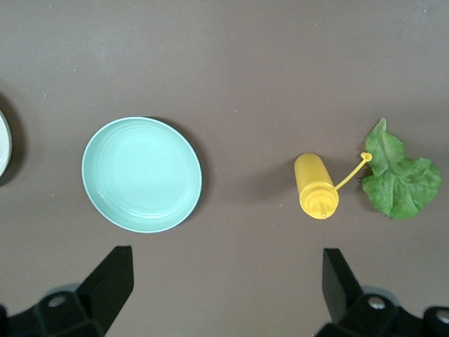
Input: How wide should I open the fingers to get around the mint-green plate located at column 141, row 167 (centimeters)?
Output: roughly 20 cm
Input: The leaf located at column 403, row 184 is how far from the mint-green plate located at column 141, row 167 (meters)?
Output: roughly 0.43 m
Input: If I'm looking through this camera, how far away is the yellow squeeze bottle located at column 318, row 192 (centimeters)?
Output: roughly 38 cm
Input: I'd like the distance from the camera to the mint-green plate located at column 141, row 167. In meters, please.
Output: roughly 0.54 m
